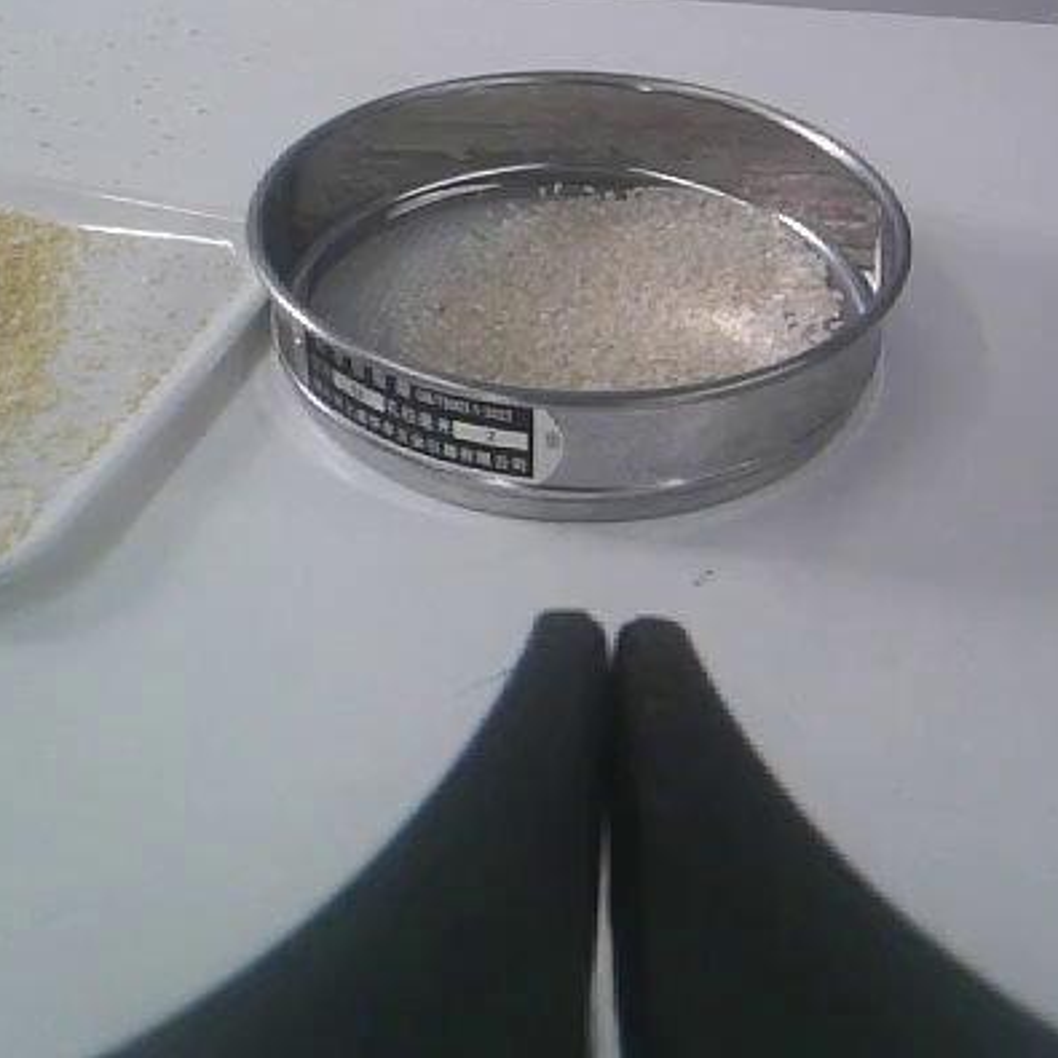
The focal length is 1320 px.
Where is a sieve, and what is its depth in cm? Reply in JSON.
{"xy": [403, 175], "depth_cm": 48.8}
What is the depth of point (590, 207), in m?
0.496
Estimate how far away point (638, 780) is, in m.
0.086
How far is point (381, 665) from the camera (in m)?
0.321
